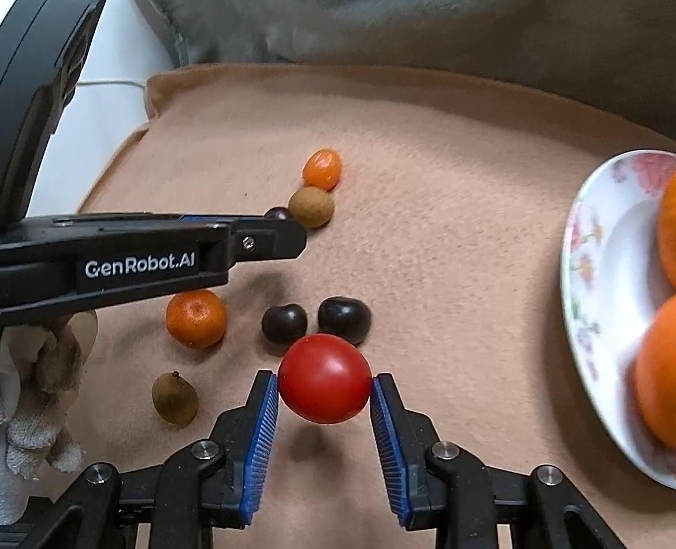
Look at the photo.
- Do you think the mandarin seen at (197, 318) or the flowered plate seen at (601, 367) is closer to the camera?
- The flowered plate is the nearer one.
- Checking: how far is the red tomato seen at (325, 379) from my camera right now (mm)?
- It's about 110 mm away.
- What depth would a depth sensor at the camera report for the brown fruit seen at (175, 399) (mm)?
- I'd say 173 mm.
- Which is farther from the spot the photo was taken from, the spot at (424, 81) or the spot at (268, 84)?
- The spot at (268, 84).
